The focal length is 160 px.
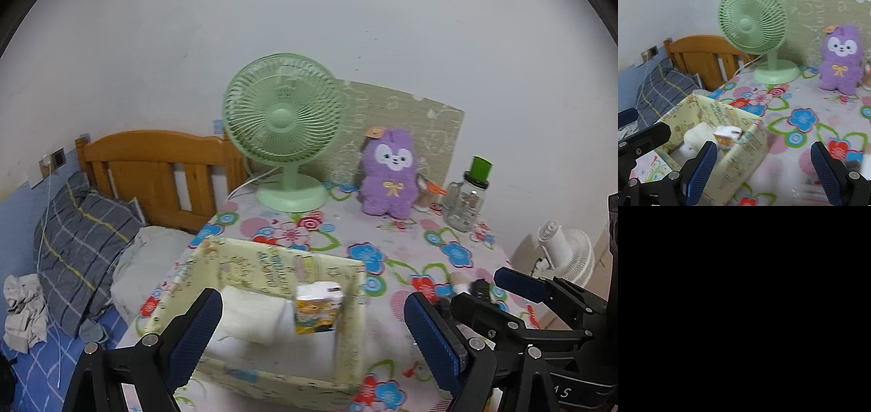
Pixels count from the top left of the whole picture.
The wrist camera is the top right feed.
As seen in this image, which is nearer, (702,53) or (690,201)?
(690,201)

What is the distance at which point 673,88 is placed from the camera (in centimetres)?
95.6

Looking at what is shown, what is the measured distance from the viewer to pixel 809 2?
417 mm

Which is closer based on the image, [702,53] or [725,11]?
[725,11]

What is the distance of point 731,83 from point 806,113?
29.2 centimetres

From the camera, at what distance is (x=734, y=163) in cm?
21.0

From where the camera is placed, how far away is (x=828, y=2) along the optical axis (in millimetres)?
373

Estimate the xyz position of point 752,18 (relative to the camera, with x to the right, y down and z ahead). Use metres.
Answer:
(0.014, -0.213, 0.352)

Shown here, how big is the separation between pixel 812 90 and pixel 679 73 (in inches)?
37.59

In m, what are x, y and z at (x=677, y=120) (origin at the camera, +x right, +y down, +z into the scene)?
(-0.154, 0.038, 0.330)

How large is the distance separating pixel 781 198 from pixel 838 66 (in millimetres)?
368

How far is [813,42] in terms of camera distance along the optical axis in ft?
1.63

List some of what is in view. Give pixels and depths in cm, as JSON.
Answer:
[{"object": "floral-clothed bench", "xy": [814, 107], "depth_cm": 37.7}]

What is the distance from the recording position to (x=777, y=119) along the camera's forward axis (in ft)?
1.23

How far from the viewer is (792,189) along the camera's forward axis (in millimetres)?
227

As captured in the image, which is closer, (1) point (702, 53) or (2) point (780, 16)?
(2) point (780, 16)

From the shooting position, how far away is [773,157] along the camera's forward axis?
291 millimetres

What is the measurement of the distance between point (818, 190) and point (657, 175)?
344 millimetres
